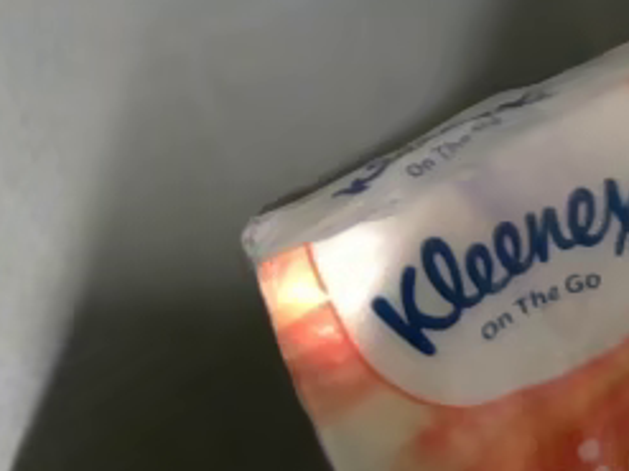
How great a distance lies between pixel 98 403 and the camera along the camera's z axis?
99 mm

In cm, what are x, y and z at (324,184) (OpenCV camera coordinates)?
(0.1, -0.6, 10.3)

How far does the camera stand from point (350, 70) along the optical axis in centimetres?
10.3

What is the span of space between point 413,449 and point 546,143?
3.5cm

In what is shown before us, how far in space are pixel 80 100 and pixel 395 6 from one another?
0.04 meters

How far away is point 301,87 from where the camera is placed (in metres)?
0.10

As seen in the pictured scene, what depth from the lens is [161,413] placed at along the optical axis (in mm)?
101

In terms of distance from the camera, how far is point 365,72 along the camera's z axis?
103mm

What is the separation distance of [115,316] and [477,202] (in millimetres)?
44

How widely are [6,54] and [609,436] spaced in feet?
0.26

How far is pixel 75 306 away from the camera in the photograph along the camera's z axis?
0.10 metres

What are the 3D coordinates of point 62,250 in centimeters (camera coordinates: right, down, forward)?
(-3.0, 0.2, 9.8)

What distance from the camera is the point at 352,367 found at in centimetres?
9.0

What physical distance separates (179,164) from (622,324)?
0.05 meters

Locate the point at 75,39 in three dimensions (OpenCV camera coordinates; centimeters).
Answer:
(-2.8, -2.3, 9.7)

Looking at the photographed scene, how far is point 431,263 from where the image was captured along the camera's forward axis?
8.9cm

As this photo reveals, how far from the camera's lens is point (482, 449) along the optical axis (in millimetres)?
90

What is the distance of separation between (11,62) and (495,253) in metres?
0.06
